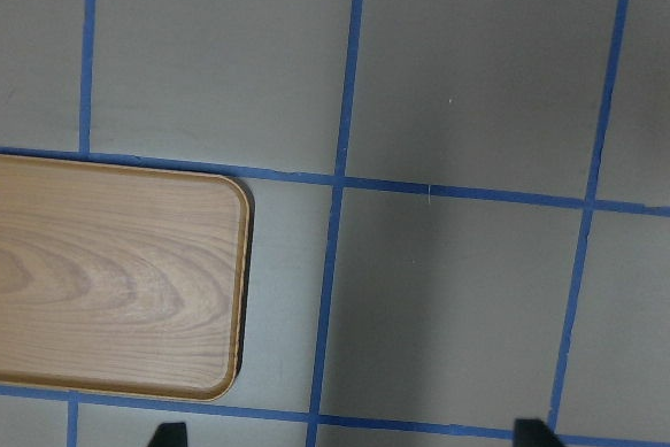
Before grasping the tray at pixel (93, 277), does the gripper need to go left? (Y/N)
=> Y
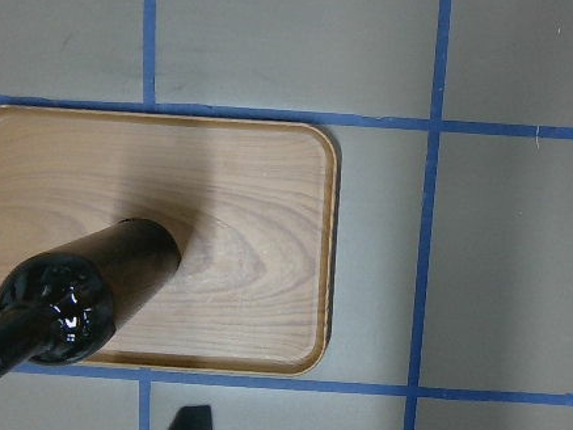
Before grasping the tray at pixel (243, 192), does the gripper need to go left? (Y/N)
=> Y
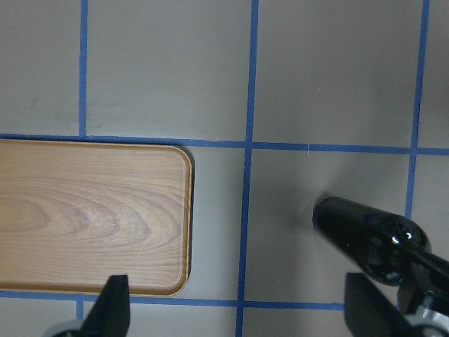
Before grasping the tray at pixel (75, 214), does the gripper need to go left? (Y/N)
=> Y
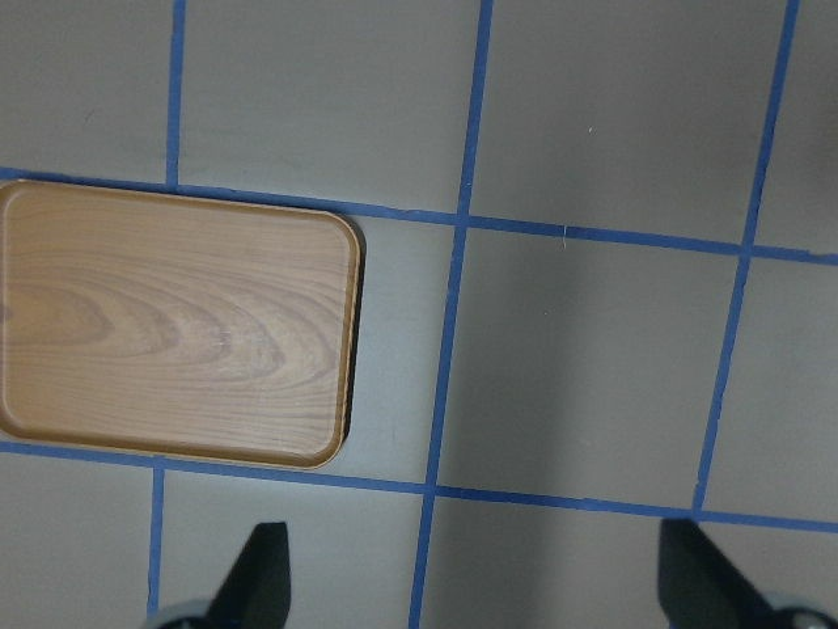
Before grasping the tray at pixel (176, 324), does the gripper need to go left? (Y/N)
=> Y
